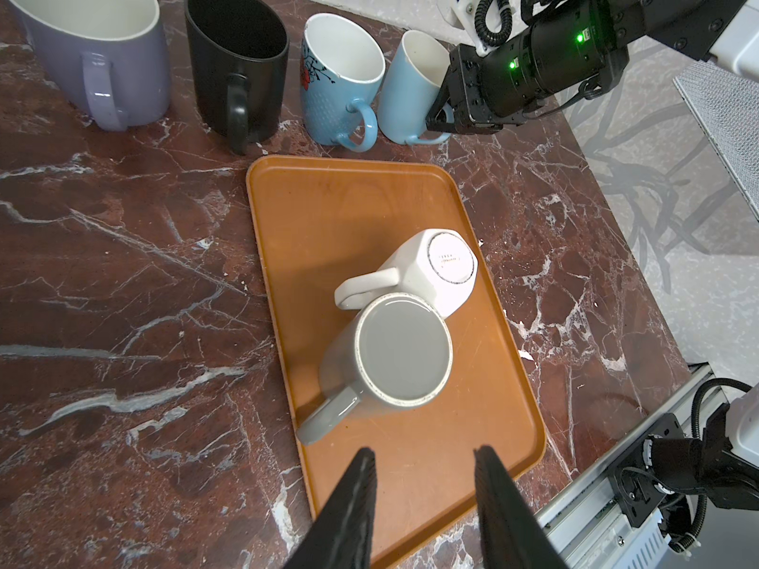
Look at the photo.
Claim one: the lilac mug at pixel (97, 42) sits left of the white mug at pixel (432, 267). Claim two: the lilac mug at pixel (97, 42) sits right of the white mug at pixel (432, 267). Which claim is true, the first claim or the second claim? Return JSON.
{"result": "the first claim"}
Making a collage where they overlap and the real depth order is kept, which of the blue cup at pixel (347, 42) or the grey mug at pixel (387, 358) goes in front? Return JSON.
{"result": "the grey mug"}
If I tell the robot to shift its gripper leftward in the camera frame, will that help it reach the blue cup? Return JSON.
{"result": "yes"}
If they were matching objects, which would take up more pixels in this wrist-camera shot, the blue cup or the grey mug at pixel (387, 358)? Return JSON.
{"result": "the grey mug"}
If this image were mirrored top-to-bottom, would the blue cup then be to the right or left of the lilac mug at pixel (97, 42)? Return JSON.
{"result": "right"}
